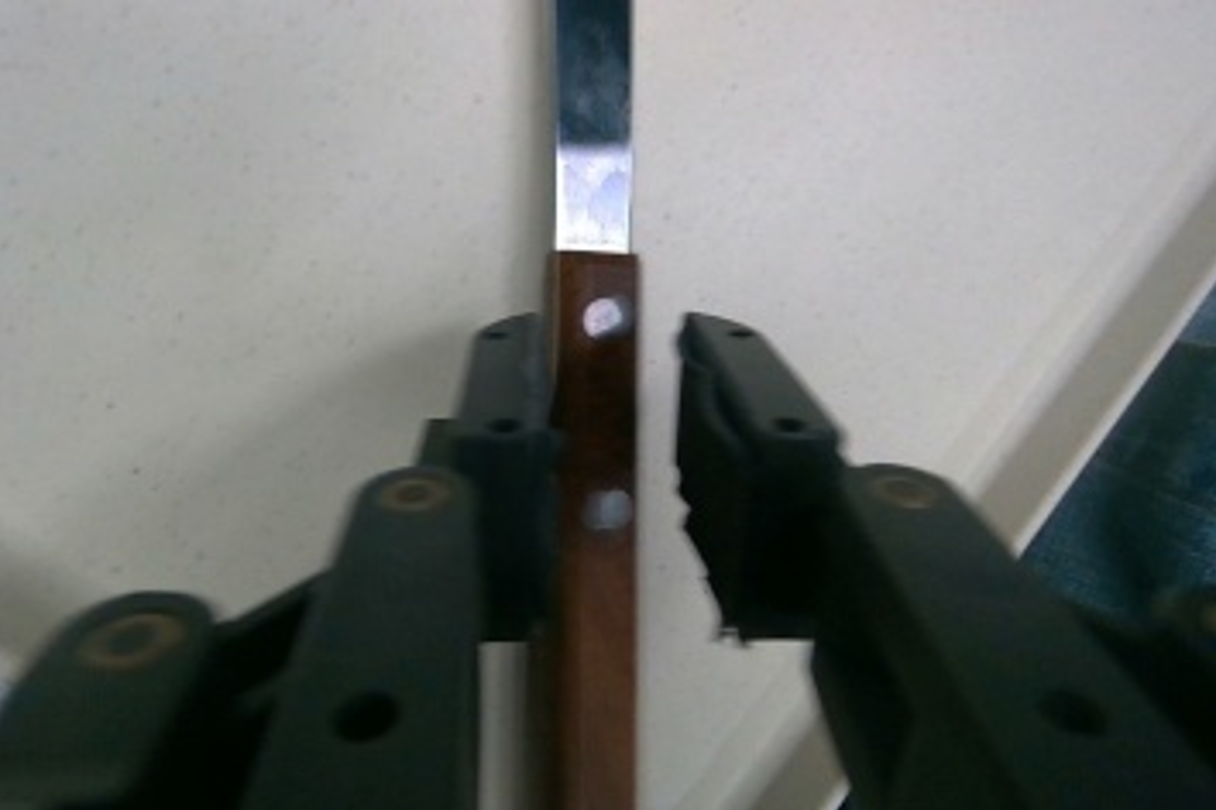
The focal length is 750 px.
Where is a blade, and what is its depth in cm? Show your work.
Position in the image: (606, 176)
Edge pixels: (558, 125), (630, 125)
Size in pixels = 630 − 558 = 72 px
Physical size ≈ 1.1 cm
Distance from the camera = focal length × physical size / size in pixels = 750 × 1.1 / 72 = 11.5 cm
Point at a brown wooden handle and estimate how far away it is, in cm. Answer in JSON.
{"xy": [592, 279], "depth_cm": 10.0}
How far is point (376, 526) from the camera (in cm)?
6.9
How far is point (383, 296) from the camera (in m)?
0.105
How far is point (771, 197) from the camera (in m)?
0.126
